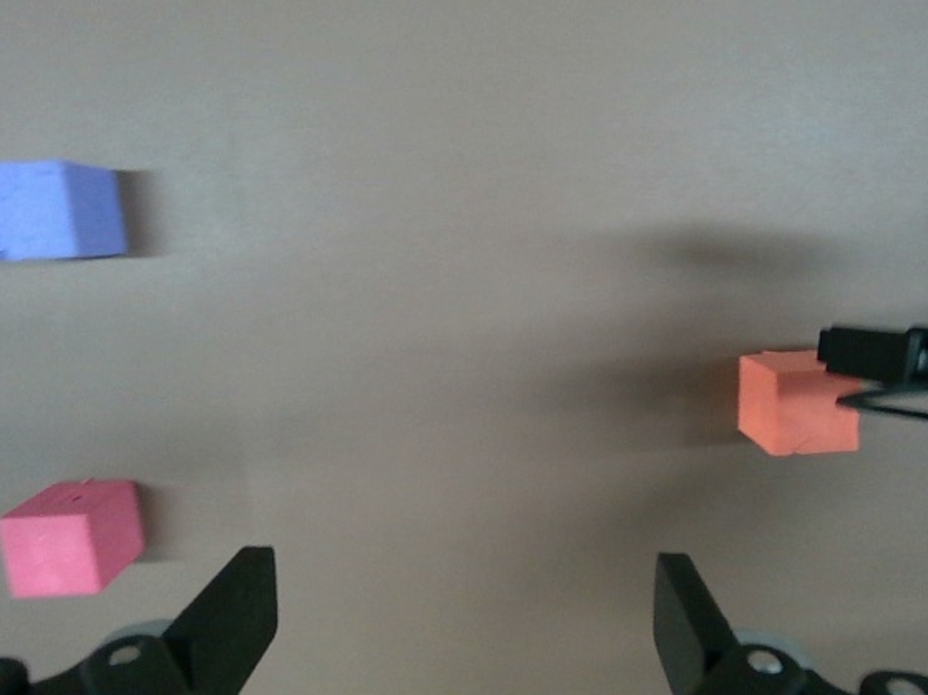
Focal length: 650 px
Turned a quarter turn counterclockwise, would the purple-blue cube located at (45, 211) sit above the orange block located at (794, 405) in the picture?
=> no
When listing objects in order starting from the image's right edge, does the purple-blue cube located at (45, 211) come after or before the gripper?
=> after
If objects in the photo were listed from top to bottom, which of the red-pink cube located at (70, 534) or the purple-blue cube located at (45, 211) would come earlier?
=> the purple-blue cube
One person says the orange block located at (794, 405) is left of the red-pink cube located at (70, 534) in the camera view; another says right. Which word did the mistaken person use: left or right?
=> left
